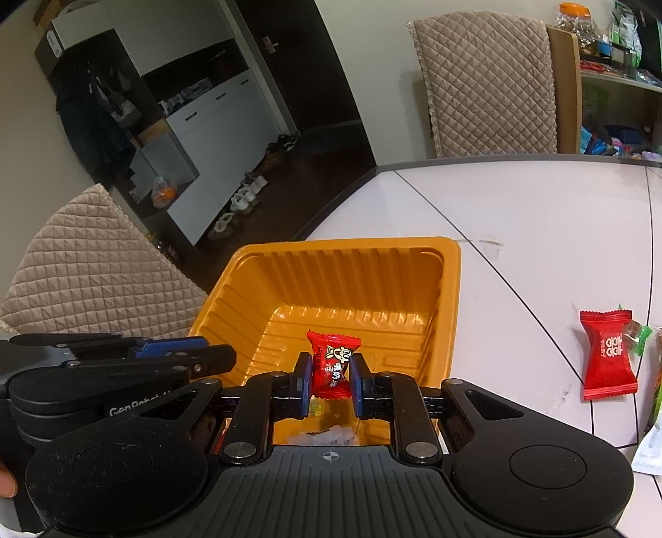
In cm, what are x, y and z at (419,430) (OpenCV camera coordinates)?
(2.1, 3.3, 6.4)

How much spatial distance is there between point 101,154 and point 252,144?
4.377ft

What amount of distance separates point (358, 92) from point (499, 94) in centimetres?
58.7

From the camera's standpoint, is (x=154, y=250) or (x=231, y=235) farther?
(x=231, y=235)

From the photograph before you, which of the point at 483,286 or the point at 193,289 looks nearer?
the point at 483,286

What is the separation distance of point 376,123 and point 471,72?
53.2cm

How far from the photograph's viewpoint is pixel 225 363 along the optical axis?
0.187 meters

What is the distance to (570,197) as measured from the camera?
0.288 metres

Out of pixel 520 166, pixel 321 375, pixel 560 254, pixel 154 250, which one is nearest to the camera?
pixel 321 375

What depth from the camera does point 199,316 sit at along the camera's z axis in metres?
0.266

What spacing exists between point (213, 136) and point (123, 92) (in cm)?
80.7

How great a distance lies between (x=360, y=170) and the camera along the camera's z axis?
1978mm

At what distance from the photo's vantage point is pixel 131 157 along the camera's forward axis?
1.508 metres

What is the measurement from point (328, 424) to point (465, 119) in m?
0.978

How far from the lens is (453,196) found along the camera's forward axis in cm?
36.0

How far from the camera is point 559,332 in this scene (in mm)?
206

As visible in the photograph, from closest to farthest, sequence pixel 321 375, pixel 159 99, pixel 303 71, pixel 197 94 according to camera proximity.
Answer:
pixel 321 375 → pixel 159 99 → pixel 197 94 → pixel 303 71

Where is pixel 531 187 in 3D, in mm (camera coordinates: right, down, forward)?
(257, -127, 323)

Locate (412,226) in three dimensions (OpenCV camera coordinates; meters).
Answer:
(0.095, -0.070, 0.349)

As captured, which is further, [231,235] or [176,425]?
[231,235]

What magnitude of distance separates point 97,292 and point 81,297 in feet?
0.156

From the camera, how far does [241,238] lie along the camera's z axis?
1.947 meters

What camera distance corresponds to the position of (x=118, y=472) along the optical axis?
0.041 meters
